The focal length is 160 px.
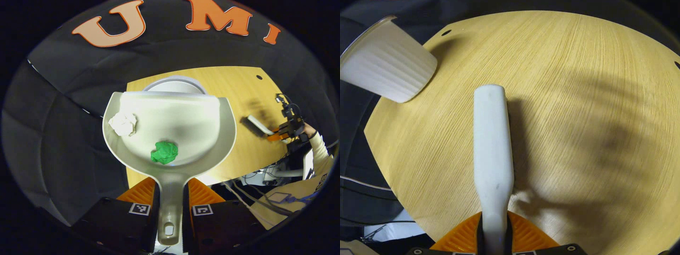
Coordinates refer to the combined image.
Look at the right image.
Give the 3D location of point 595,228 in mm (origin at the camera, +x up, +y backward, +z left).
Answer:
(-115, -109, -98)

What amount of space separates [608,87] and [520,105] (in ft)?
0.404

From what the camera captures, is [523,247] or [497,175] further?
[497,175]

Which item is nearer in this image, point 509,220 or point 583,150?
point 509,220

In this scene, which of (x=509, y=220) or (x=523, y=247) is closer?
(x=523, y=247)

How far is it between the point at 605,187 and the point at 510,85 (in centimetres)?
18.2

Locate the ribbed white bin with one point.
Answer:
(386,69)

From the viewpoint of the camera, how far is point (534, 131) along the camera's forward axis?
0.172 metres

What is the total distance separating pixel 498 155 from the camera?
10.9 cm

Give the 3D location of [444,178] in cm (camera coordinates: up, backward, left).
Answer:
(-7.7, -18.3, 8.8)

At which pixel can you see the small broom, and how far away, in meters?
(493,147), 0.112 meters

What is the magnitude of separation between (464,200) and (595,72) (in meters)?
0.261

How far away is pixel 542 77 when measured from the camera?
198mm

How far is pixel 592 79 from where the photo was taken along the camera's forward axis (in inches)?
6.82

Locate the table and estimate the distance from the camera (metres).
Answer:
(587,128), 0.154 metres

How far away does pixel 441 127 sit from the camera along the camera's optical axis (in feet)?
0.701

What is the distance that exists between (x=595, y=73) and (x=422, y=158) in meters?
0.294

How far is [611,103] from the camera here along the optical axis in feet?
0.504

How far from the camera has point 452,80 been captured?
241mm

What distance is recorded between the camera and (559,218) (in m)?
0.128
